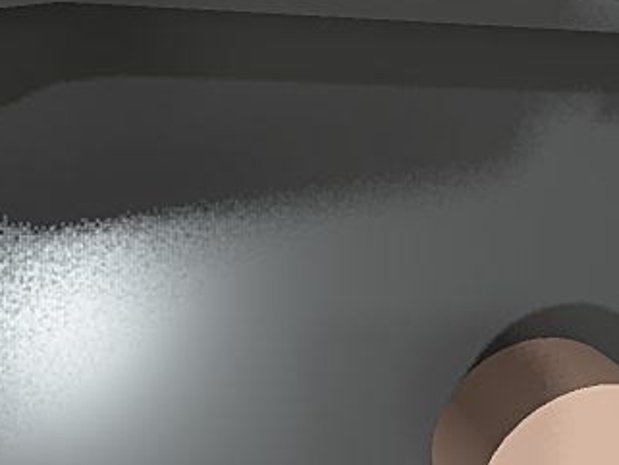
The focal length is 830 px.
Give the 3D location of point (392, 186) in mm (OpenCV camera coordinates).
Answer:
(15, -9, 154)

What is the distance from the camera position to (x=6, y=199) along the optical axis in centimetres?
13.9

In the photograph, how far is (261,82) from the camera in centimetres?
14.3

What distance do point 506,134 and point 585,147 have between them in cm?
1.7

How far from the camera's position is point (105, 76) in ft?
0.450

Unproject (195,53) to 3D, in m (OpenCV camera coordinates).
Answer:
(-0.019, -0.030, 0.140)

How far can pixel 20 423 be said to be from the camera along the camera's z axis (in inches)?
5.92

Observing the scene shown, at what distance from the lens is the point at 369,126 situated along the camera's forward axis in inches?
5.90

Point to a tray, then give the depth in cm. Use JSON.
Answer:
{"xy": [280, 286], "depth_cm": 15.4}

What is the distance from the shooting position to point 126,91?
139 millimetres

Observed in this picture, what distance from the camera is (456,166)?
0.156 meters

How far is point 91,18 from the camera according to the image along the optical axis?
0.441 ft
